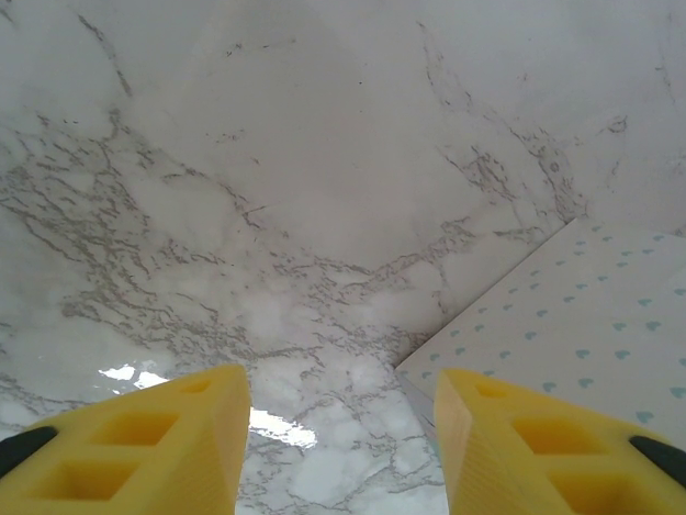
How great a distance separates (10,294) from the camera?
0.345 feet

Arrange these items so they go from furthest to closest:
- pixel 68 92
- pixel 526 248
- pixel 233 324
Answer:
pixel 526 248
pixel 233 324
pixel 68 92

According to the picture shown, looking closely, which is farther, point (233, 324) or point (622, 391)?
point (233, 324)

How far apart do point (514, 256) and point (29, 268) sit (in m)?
0.170

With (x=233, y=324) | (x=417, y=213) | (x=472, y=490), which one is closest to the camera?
(x=472, y=490)

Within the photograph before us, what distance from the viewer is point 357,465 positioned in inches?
6.54

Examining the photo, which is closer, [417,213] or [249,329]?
[249,329]

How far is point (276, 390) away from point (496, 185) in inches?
4.51

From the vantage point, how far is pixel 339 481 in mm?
164

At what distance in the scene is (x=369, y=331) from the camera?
0.156 meters

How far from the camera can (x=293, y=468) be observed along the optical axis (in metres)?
0.153

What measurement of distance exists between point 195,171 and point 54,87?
38 mm

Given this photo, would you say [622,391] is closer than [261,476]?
Yes

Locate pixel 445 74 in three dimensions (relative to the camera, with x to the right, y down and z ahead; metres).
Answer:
(0.036, -0.064, 0.150)

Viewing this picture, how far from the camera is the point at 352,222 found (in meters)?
0.145

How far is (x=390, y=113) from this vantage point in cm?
14.3

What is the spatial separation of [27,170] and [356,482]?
0.497 ft

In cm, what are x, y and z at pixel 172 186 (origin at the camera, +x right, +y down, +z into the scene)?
(-4.7, -2.0, 11.7)

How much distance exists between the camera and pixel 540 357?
134mm

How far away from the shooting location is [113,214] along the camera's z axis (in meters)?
0.112

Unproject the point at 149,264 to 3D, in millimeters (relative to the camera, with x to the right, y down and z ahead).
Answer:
(-54, 2, 119)

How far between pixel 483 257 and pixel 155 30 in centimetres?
13.8

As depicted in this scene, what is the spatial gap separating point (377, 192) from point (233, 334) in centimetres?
6.7
